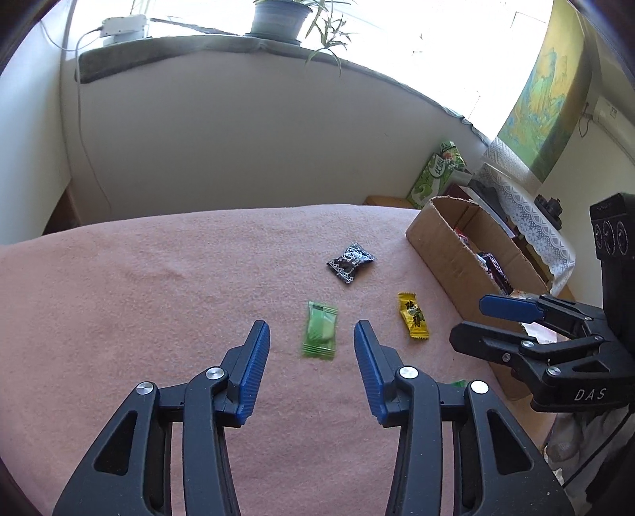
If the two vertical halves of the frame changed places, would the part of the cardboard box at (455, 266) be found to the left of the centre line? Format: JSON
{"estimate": "yes"}
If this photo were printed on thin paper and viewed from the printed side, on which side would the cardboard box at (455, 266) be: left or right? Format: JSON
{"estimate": "right"}
